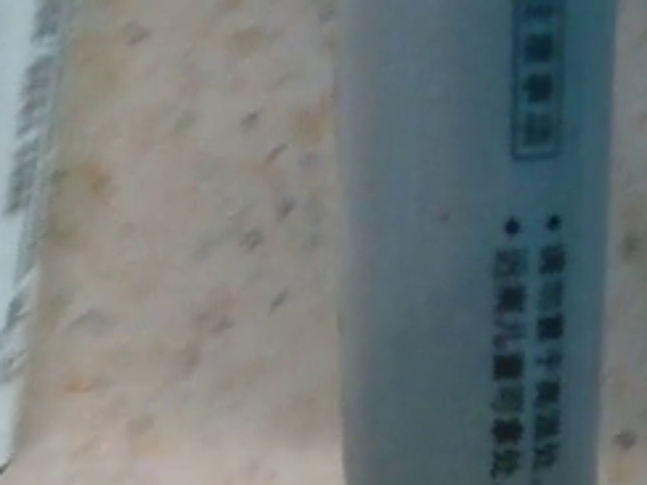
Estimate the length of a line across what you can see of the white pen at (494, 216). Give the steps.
True span ≈ 1.5 cm
Edge pixels: (340, 212), (605, 219)
Span in the image = √((605 - 340)² + (219 - 212)²) = 265 px
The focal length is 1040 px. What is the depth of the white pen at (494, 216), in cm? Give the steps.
Distance from the camera = focal length × true span / span in the image = 1040 × 1.5 / 265 = 5.9 cm
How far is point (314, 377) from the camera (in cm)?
11.4
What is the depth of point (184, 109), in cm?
10.9
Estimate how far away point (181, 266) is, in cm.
11.2
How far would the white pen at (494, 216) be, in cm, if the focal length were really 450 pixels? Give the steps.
Distance from the camera = focal length × true span / span in the image = 450 × 1.5 / 265 = 2.5 cm
